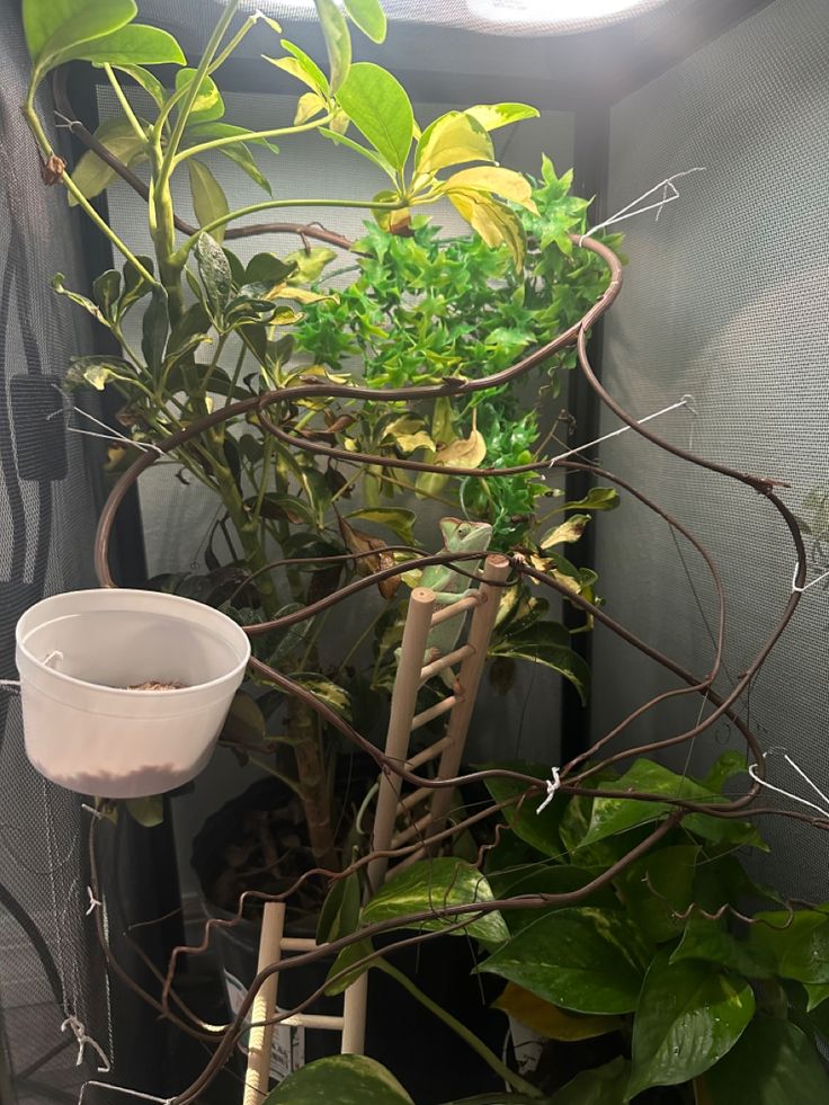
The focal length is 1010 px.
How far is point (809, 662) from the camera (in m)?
0.574
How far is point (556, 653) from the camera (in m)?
0.678
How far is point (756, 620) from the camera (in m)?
0.622
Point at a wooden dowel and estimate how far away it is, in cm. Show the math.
Location: (401, 724)
Endpoints: (374, 889), (424, 587)
Size in the image = √((424 − 374)² + (889 − 587)²) = 306 px
Actual size ≈ 17.0 cm
Depth = focal length × actual size / size in the image = 1010 × 17.0 / 306 = 56.1 cm
